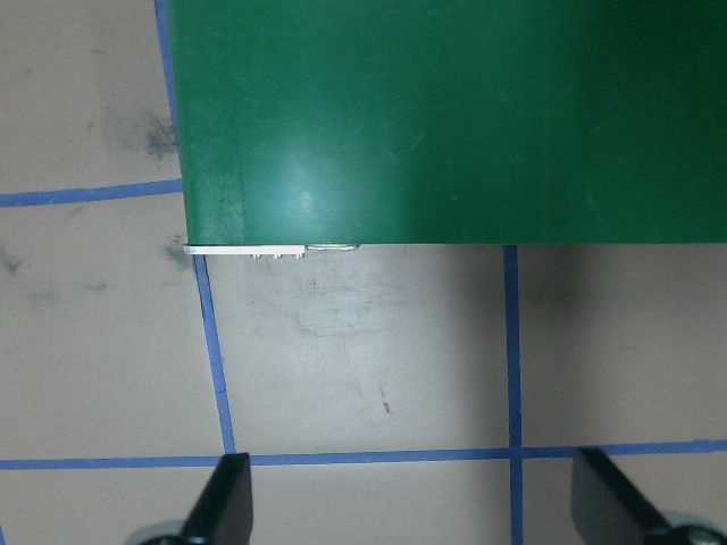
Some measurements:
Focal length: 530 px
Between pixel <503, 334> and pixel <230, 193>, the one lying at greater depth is pixel <503, 334>.
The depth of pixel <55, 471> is 472mm.
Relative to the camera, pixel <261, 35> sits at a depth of 312mm.
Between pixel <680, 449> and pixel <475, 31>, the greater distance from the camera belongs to pixel <680, 449>.
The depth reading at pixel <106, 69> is 391mm.
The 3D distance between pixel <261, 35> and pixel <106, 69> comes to 155mm.
